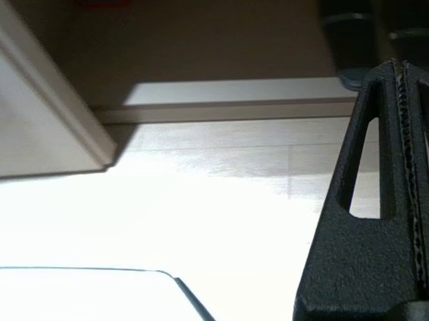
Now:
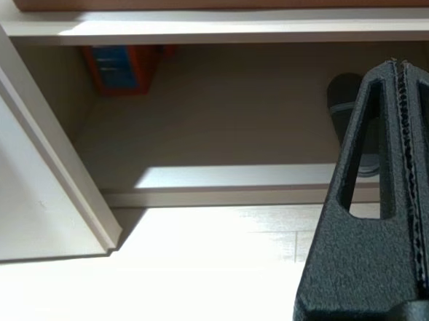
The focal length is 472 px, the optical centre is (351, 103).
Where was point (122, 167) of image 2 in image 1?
[110, 83]
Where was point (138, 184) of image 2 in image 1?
[128, 101]
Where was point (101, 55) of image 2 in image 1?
out of view
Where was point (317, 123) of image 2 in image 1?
[309, 36]
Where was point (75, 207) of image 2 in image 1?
[65, 125]
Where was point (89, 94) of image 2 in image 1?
[68, 7]
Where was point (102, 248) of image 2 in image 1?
[97, 164]
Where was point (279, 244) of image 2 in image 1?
[273, 159]
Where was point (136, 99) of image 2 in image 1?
[118, 12]
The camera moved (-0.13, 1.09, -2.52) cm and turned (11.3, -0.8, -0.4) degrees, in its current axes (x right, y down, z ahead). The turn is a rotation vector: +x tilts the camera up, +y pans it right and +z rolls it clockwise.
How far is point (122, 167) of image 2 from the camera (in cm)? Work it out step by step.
Same point in image 1: (110, 83)
Lens distortion: small
With the camera's turn undone = (110, 83) rotated by (-11.3, 0.8, 0.4) degrees = (116, 175)
Parallax in y = 175 - 167 = 8 px, too small to triangulate
Depth by eye: about 93.6 cm
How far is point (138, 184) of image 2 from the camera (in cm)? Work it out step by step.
Same point in image 1: (128, 101)
Lens distortion: small
With the camera's turn undone = (128, 101) rotated by (-11.3, 0.8, 0.4) degrees = (132, 193)
Parallax in y = 193 - 184 = 9 px, too small to triangulate
Depth by eye: about 90.9 cm
